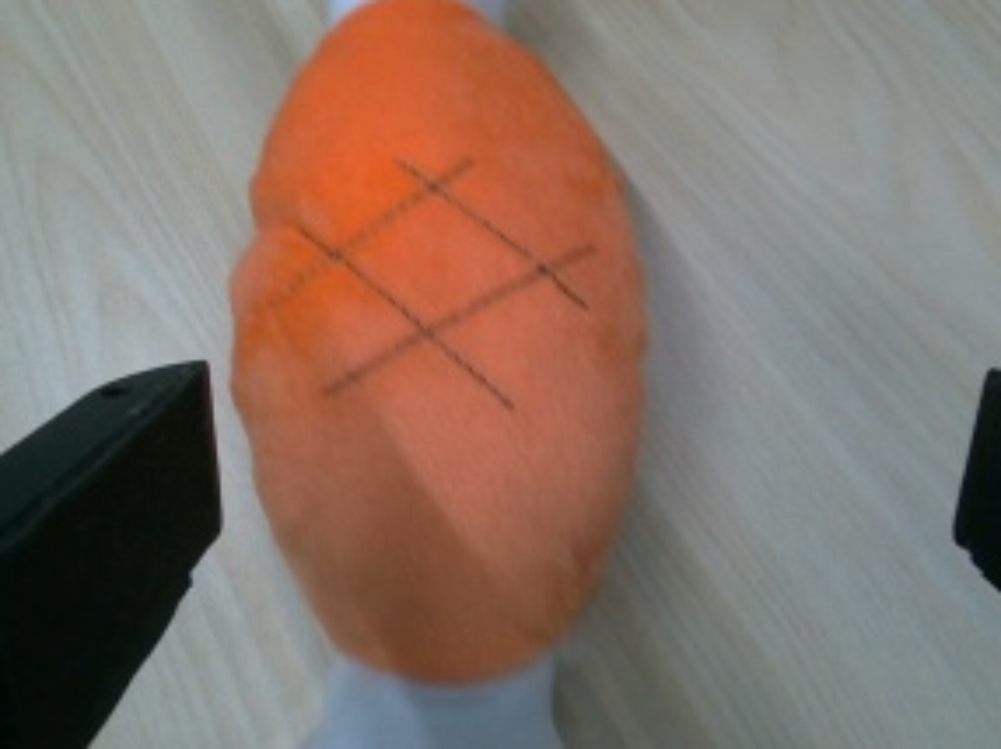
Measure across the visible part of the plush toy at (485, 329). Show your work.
True size ≈ 6.8 cm
Edges: (236, 329), (642, 329)
Size in the image = 642 - 236 = 406 px
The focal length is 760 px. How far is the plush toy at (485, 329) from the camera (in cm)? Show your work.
Distance from the camera = focal length * true size / size in the image = 760 * 6.8 / 406 = 12.7 cm
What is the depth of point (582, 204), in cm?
13.0
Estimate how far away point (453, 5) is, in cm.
15.4
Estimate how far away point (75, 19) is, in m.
0.206
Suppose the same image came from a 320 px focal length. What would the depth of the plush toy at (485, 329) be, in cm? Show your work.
Distance from the camera = focal length * true size / size in the image = 320 * 6.8 / 406 = 5.4 cm
